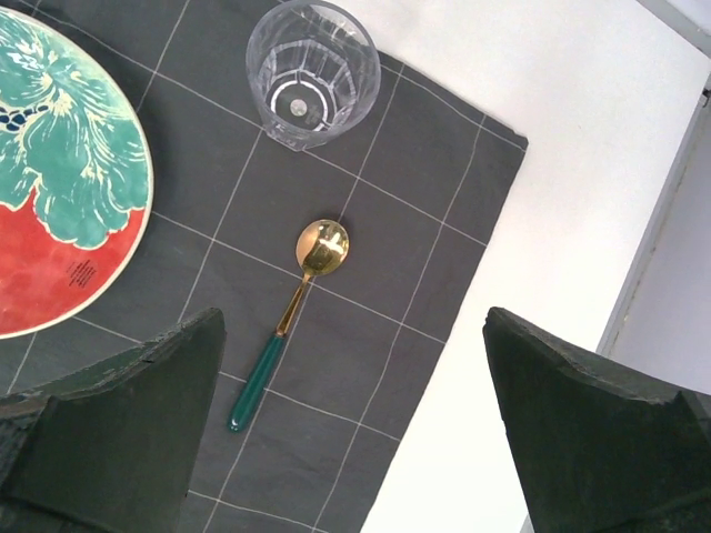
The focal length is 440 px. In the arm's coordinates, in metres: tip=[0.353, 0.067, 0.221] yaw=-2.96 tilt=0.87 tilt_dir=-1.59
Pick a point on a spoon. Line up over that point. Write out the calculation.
Spoon: at (322, 247)
Going straight down, the gripper lands at: (296, 274)
Error right in the picture ≈ 0.018 m
Error up in the picture ≈ 0.022 m
Picture right, in the arm's axes = (cos(yaw), sin(yaw)) = (cos(-2.96), sin(-2.96)) = (-0.984, -0.181)
Picture up, in the arm's axes = (-sin(yaw), cos(yaw)) = (0.181, -0.984)
Move = error right × picture right + error up × picture up = 0.018 × (-0.984, -0.181) + 0.022 × (0.181, -0.984) = (-0.014, -0.025) m
New position = tip + move = (0.353, 0.067) + (-0.014, -0.025) = (0.339, 0.042) m
Length of the move = √((-0.014)² + (-0.025)²) = 0.029 m
Lined up to begin with (within 0.02 m)? 0.029 ≥ 0.02, so no
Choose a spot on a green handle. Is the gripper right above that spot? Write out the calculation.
Green handle: at (246, 405)
Going straight down, the gripper lands at: (296, 274)
Error right in the picture ≈ -0.042 m
Error up in the picture ≈ -0.104 m
Picture right, in the arm's axes = (cos(yaw), sin(yaw)) = (cos(-2.96), sin(-2.96)) = (-0.984, -0.181)
Picture up, in the arm's axes = (-sin(yaw), cos(yaw)) = (0.181, -0.984)
Move = error right × picture right + error up × picture up = -0.042 × (-0.984, -0.181) + (-0.104) × (0.181, -0.984) = (0.023, 0.110) m
New position = tip + move = (0.353, 0.067) + (0.023, 0.110) = (0.376, 0.177) m
Length of the move = √(0.023² + 0.110²) = 0.112 m
Lined up (within 0.02 m)? 0.112 ≥ 0.02, so no
